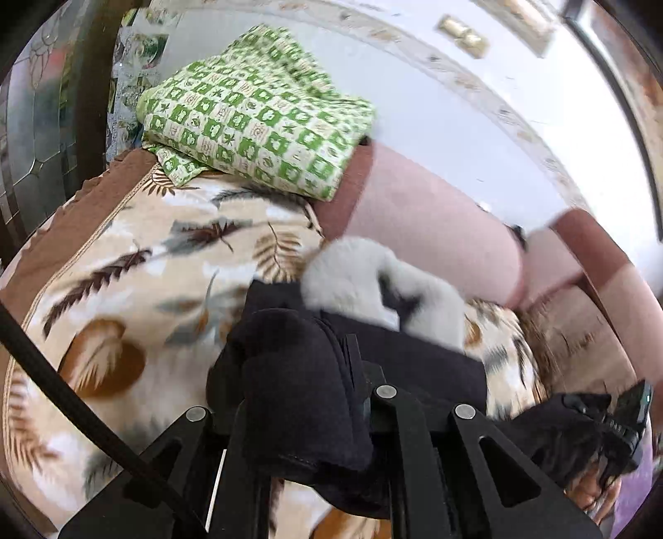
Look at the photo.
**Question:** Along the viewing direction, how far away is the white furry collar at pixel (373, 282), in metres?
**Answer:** 0.436 metres

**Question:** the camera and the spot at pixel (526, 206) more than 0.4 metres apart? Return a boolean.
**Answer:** True

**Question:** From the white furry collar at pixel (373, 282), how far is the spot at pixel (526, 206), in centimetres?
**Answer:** 85.9 centimetres

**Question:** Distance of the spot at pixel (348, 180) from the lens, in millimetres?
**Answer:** 569 millimetres

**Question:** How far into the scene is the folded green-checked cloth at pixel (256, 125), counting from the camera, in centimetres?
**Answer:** 40.6 centimetres

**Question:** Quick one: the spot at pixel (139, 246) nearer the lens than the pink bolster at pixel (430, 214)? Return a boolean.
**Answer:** True

